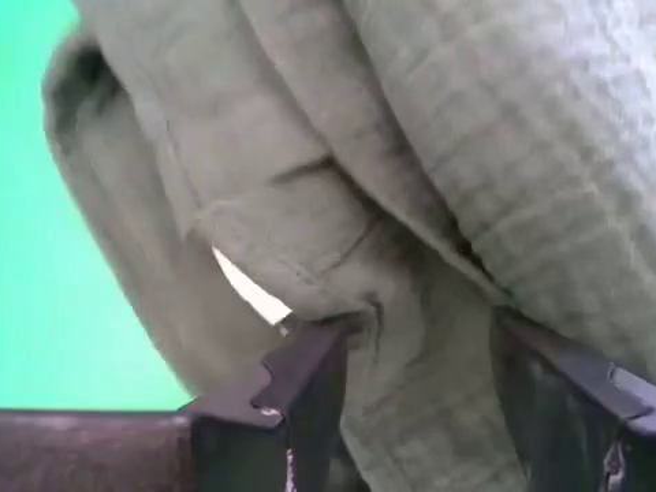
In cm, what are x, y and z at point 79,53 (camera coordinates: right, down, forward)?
(-6.9, -5.3, 12.9)

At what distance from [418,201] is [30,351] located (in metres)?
0.12

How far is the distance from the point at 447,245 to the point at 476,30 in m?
0.04

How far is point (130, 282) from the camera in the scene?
5.01 inches

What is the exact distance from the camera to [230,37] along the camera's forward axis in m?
0.11

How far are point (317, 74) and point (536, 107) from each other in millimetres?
51

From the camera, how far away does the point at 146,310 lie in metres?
0.12

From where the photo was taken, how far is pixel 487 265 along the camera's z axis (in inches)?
3.58

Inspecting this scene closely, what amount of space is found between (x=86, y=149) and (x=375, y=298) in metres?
0.10

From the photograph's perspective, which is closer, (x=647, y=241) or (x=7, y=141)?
(x=647, y=241)

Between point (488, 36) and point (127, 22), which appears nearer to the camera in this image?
point (488, 36)

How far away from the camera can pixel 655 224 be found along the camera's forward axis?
0.08 meters

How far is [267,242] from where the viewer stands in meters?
0.10

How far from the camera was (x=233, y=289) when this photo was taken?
0.379 feet

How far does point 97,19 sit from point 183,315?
82mm

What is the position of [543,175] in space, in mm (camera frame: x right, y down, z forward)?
(40, -13, 79)

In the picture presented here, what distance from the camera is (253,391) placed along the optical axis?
65 millimetres

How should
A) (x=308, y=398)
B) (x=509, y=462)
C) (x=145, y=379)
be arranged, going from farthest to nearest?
1. (x=145, y=379)
2. (x=509, y=462)
3. (x=308, y=398)

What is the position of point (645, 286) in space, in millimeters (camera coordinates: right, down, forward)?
(59, 7, 76)

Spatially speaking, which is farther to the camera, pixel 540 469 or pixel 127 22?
pixel 127 22

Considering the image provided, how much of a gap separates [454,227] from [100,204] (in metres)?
0.10

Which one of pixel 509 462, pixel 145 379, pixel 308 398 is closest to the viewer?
pixel 308 398

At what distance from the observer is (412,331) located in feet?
0.34
